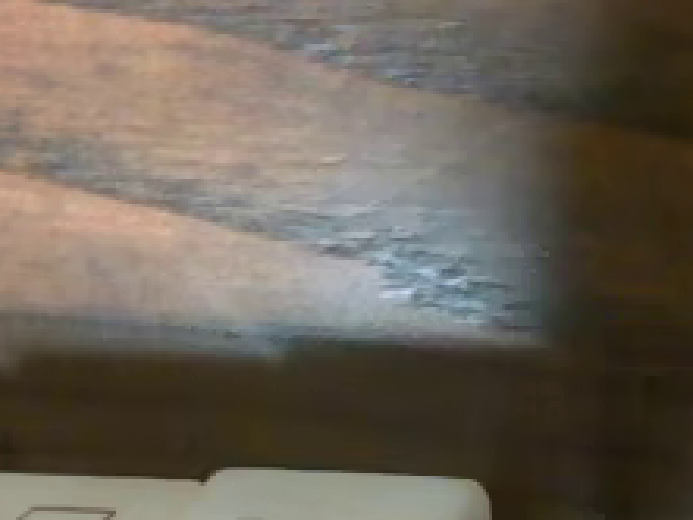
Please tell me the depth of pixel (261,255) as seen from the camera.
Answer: 10.1 cm
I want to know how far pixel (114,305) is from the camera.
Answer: 10.9 cm
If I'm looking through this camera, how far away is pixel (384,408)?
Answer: 10.0 cm
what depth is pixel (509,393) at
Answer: 9.5 cm
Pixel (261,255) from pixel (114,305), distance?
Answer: 1.8 cm
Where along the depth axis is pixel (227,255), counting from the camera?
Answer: 10.2 cm
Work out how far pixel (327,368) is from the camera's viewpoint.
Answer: 10.2 cm
